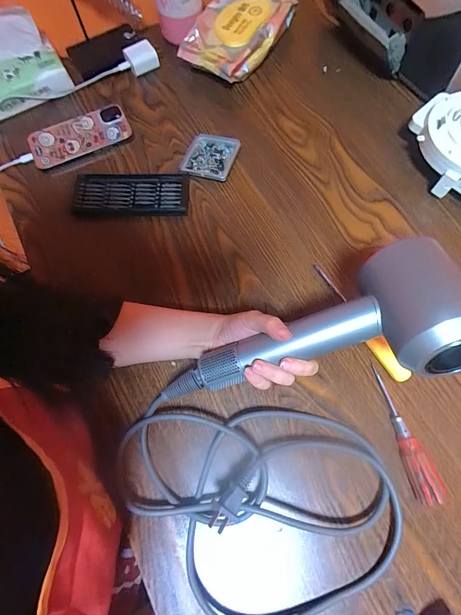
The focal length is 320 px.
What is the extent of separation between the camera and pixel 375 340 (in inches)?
14.23

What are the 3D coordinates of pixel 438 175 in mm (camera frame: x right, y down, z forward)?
(267, -169, 417)

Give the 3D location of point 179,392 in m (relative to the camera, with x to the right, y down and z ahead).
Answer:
(-0.053, 0.087, 0.332)

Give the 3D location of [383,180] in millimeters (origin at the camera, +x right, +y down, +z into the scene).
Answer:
(216, -179, 458)

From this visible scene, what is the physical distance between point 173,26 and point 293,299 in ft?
1.702

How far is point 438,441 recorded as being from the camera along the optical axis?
346 millimetres

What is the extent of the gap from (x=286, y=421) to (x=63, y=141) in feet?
1.656

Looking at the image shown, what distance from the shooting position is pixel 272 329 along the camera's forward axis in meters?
0.293

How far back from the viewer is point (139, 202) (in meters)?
0.452

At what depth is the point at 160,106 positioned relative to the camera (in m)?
0.535

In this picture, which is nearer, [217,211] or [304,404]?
[304,404]

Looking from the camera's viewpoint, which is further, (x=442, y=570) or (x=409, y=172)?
(x=409, y=172)

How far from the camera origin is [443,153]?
0.398m

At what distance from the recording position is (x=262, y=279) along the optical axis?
16.40 inches

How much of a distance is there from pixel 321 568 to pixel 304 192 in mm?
437

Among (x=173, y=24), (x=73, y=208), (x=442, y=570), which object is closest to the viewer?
(x=442, y=570)

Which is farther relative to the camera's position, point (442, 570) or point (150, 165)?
point (150, 165)

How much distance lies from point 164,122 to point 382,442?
0.547 meters

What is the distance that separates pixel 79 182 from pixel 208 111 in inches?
9.53

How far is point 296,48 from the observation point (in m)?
0.548

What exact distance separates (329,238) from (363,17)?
34.3 centimetres

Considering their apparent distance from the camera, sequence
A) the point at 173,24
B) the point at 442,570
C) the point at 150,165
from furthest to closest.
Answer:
the point at 173,24 > the point at 150,165 > the point at 442,570

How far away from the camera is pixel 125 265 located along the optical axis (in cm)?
43.5
